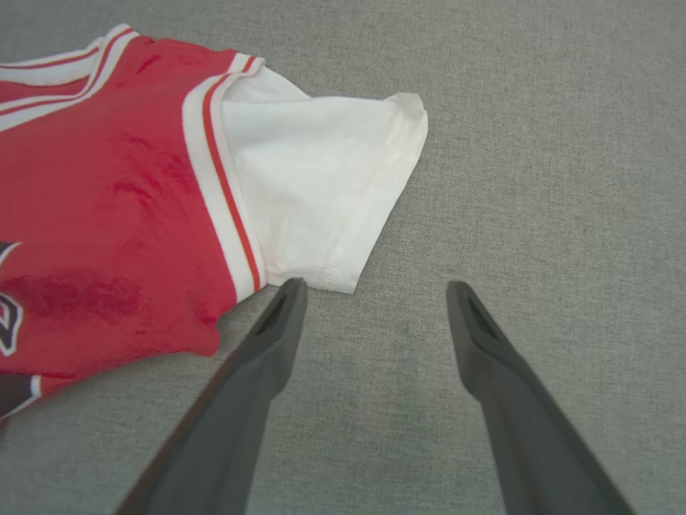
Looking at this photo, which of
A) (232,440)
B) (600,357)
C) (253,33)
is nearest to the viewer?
(232,440)

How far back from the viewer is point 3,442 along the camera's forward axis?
16.7cm

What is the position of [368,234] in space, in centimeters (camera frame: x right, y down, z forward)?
(1.2, -1.1, 16.0)

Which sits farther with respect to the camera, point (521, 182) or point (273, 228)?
point (521, 182)

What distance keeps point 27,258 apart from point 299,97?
0.146 meters

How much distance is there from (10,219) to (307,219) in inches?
4.85

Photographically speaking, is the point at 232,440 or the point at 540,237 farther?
the point at 540,237

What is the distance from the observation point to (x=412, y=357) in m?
0.172

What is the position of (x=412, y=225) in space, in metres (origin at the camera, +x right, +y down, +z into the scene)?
(0.037, -0.017, 0.185)

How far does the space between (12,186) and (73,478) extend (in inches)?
5.33

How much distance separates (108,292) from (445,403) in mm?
156

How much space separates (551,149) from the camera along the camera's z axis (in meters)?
0.199

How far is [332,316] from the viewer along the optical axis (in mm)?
175

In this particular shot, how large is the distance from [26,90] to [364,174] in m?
0.198

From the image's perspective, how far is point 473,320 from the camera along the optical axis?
87 millimetres

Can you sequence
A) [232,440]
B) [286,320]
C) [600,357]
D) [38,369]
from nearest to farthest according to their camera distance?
[232,440], [286,320], [38,369], [600,357]

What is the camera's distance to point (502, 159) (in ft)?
0.643

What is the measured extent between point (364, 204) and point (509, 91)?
129 mm

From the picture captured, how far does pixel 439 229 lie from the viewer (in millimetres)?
185

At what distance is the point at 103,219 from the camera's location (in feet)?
0.475

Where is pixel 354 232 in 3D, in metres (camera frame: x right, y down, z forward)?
(0.005, -0.012, 0.160)

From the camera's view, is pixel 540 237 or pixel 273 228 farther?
pixel 540 237

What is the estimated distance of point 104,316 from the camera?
146 mm
